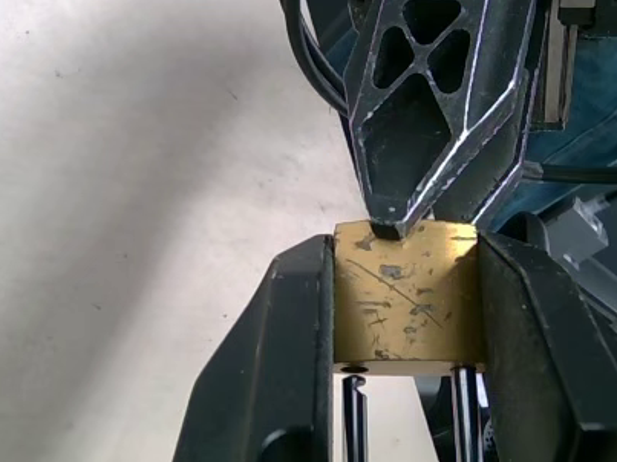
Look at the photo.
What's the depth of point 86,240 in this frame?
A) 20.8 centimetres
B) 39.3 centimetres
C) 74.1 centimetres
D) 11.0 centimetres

A

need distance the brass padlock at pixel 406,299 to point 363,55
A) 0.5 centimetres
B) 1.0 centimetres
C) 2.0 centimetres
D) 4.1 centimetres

D

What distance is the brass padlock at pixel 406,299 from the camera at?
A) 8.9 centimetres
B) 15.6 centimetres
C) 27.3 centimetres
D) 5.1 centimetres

A

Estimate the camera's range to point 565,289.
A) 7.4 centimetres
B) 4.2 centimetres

A

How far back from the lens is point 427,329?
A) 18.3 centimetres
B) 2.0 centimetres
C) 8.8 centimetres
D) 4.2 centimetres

C

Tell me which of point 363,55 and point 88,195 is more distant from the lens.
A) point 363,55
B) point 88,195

B

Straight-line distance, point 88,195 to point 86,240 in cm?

1.9 centimetres

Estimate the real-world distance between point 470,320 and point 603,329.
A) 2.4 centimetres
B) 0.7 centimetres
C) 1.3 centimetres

A

